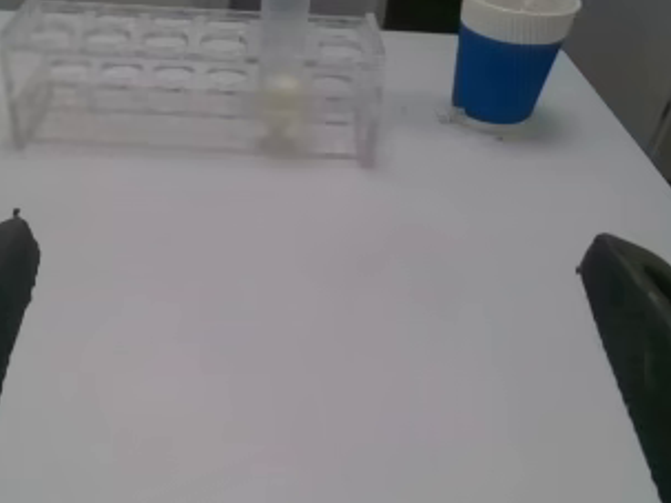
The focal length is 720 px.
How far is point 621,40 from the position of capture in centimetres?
158.2

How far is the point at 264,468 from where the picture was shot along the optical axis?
0.285 meters

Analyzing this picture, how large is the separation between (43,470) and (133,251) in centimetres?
14.2

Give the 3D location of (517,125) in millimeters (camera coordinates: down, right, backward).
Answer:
(-92, 131, -551)

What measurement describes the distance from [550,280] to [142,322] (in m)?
0.219

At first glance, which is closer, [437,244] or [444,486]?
[444,486]

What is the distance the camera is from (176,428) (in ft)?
0.967

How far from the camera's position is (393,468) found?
0.294 meters

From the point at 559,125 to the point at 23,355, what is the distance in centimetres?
41.6

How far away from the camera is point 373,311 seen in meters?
0.367

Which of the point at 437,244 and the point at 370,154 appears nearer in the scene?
the point at 437,244

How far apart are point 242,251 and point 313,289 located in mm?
47

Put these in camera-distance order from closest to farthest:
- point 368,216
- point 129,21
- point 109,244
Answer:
point 109,244 < point 368,216 < point 129,21

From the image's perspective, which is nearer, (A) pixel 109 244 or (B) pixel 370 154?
(A) pixel 109 244

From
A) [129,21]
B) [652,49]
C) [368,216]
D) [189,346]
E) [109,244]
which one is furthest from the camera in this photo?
[652,49]

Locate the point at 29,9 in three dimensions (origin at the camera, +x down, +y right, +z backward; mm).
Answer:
(-158, -200, -456)

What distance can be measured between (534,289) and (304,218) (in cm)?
13.3

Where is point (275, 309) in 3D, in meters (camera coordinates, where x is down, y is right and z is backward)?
(0.029, -0.031, -0.360)

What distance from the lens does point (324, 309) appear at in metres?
0.364

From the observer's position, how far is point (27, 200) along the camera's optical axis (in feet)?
1.340

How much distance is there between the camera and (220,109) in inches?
18.33

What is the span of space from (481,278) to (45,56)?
0.300 meters

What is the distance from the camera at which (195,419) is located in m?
0.299
